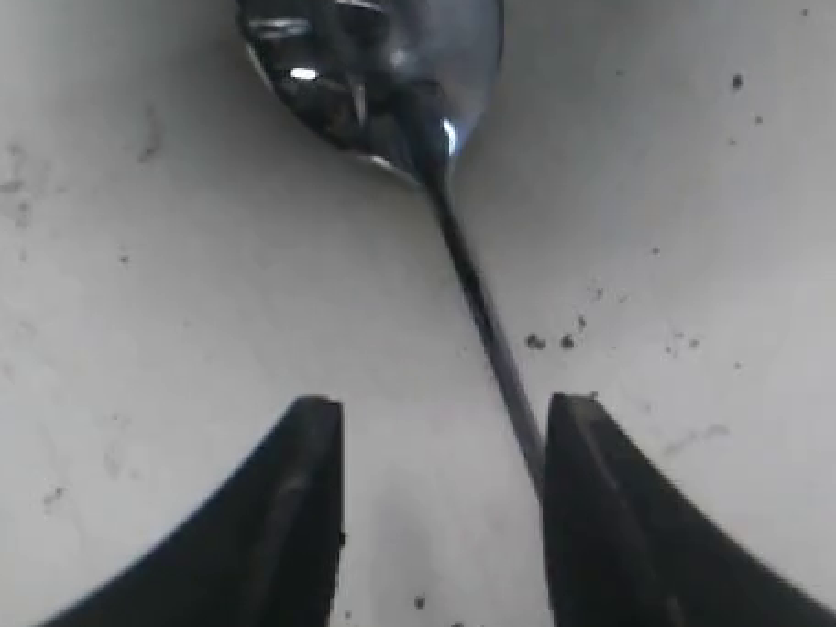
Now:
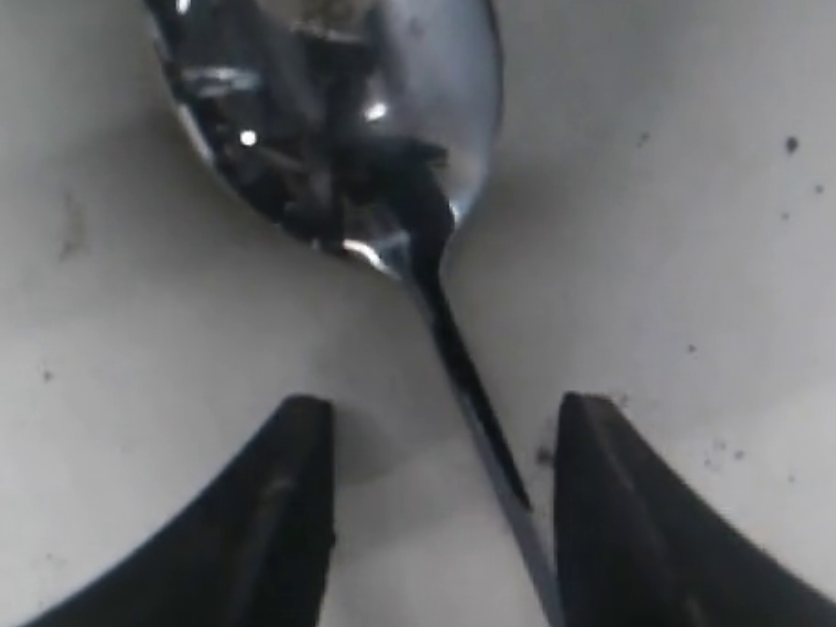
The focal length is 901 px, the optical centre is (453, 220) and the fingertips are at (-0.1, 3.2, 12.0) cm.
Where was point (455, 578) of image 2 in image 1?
[456, 450]
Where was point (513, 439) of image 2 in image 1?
[508, 327]
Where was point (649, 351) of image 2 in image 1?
[619, 249]
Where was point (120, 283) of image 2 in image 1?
[186, 185]
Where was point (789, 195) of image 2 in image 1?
[733, 123]
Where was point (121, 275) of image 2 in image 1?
[188, 178]
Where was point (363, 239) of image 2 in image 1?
[387, 155]
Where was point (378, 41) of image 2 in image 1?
out of view
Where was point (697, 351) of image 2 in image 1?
[659, 252]
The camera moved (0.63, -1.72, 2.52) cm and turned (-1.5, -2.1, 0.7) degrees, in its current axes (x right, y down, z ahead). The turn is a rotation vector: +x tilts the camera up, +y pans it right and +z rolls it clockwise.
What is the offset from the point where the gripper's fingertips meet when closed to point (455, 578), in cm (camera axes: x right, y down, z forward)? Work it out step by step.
Same point in image 1: (456, 450)
Lens distortion: small
Without the rotation = (456, 450) rotated by (1.5, 2.1, -0.7) degrees = (492, 425)
Shift in y = 425 − 578 = -153 px
Pixels from centre = 425 − 220 = 205 px
Depth = (focal length × move down − pixels from centre × move ahead) / shift = (901 × (-1.72) − 205 × 2.52) / (-153) = (-1549.72 − 516.6) / (-153) = -2066.32 / (-153) = 13.5 cm
Right of the camera = (x − centre x) × depth / focal length = (455 − 453) × 13.5 / 901 = 0.0 cm
Down from the camera = (y − centre y) × depth / focal length = (578 − 220) × 13.5 / 901 = 5.4 cm
Offset = (right, down, depth) − fingertips = (0.0, 5.4, 13.5) − (-0.1, 3.2, 12.0) = (0.1, 2.2, 1.5) cm
Would the fingertips close on that exact spot? no
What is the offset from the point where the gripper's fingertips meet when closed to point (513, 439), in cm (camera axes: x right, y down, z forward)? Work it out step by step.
Same point in image 1: (508, 327)
Lens distortion: small
Without the rotation = (508, 327) rotated by (1.5, 2.1, -0.7) degrees = (542, 303)
Shift in y = 303 − 439 = -136 px
Pixels from centre = 303 − 220 = 83 px
Depth = (focal length × move down − pixels from centre × move ahead) / shift = (901 × (-1.72) − 83 × 2.52) / (-136) = (-1549.72 − 209.16) / (-136) = -1758.88 / (-136) = 12.9 cm
Right of the camera = (x − centre x) × depth / focal length = (513 − 453) × 12.9 / 901 = 0.9 cm
Down from the camera = (y − centre y) × depth / focal length = (439 − 220) × 12.9 / 901 = 3.1 cm
Offset = (right, down, depth) − fingertips = (0.9, 3.1, 12.9) − (-0.1, 3.2, 12.0) = (1.0, -0.1, 0.9) cm
Would the fingertips close on that exact spot? maybe
